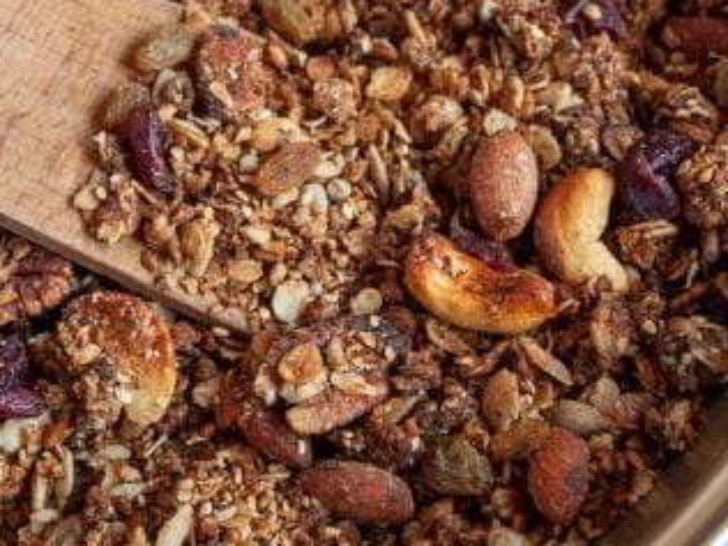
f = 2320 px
> Is the cashew nut located at (x=475, y=289) at less than 800 mm from the camera?
Yep
> For this image, determine the depth of the whole almond located at (x=360, y=494). Answer in millimetres. Leave out the unit.
398
> Estimate the distance between the camera and the surface at (x=229, y=127). Answer in millimetres. Leave out the unit.
430
> What's the camera depth reading for the surface at (x=602, y=180) (millimetres)? Leave out the unit.
420
